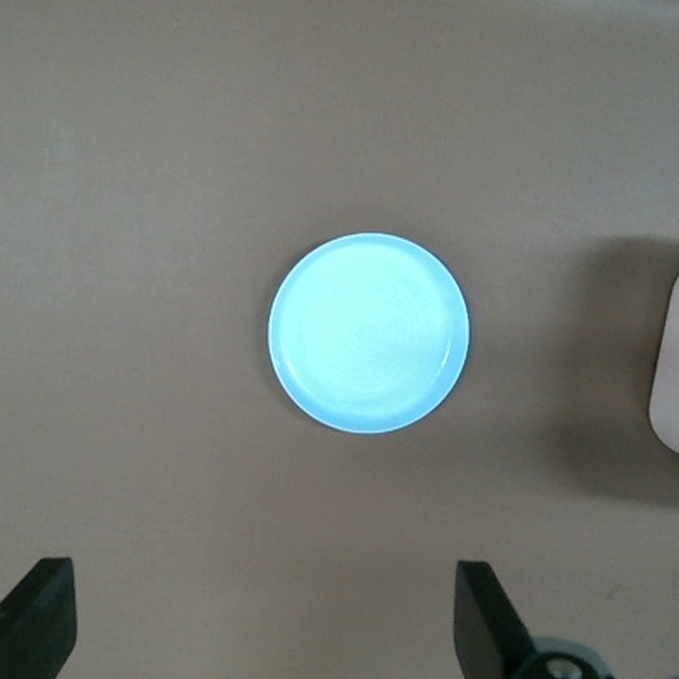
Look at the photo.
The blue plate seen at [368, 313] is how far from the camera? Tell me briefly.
The blue plate seen at [368, 313] sits 60.9 cm from the camera.

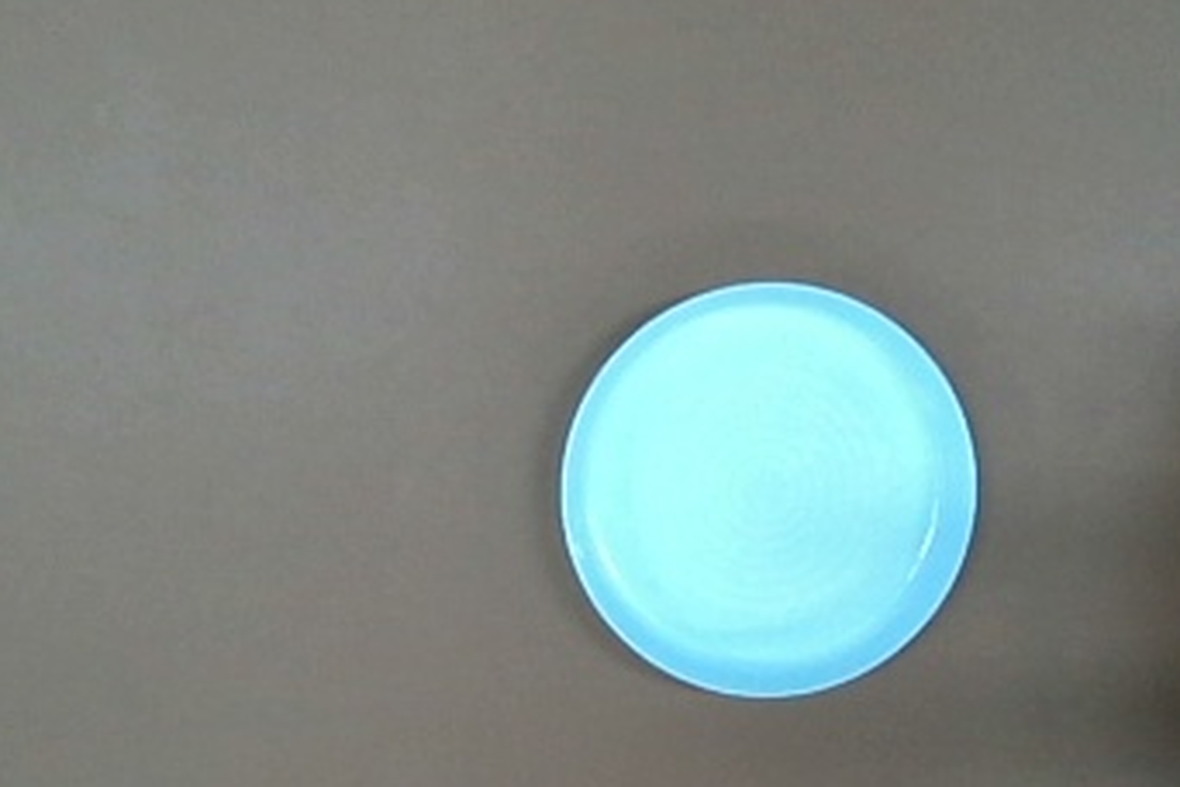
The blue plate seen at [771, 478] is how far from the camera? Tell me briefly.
The blue plate seen at [771, 478] sits 61.1 cm from the camera.

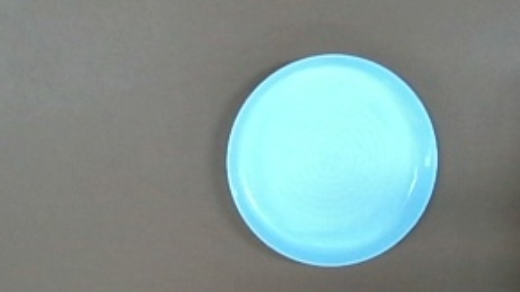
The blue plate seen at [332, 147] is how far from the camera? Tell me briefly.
The blue plate seen at [332, 147] sits 62.1 cm from the camera.

